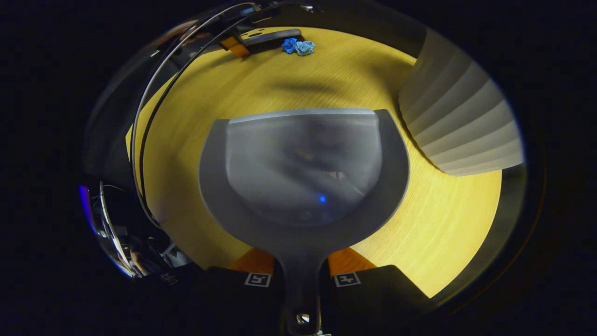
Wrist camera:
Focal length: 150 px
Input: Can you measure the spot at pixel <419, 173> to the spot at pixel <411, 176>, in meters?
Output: About 0.016 m
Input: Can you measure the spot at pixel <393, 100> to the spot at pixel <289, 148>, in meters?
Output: About 0.173 m
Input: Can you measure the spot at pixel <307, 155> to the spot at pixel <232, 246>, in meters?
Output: About 0.148 m
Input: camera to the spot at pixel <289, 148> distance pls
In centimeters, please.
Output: About 14.5 cm
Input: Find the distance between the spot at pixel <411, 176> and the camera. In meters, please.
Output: About 0.138 m
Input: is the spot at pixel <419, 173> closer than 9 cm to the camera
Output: No
